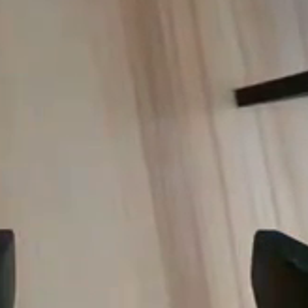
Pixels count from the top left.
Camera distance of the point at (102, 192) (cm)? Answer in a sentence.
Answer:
The range from the camera to the point at (102, 192) is 30.6 centimetres.
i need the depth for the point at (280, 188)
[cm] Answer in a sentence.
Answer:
The camera sees the point at (280, 188) at a depth of 38.5 centimetres.
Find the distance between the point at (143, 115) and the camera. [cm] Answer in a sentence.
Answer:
From the lens, the point at (143, 115) is about 32.5 centimetres away.
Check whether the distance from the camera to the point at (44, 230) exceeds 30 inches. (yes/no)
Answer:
no
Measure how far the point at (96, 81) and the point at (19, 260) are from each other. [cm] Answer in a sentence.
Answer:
Measured point to point, the point at (96, 81) and the point at (19, 260) are 9.7 centimetres apart.
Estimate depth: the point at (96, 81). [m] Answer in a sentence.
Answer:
From the lens, the point at (96, 81) is about 0.308 metres away.
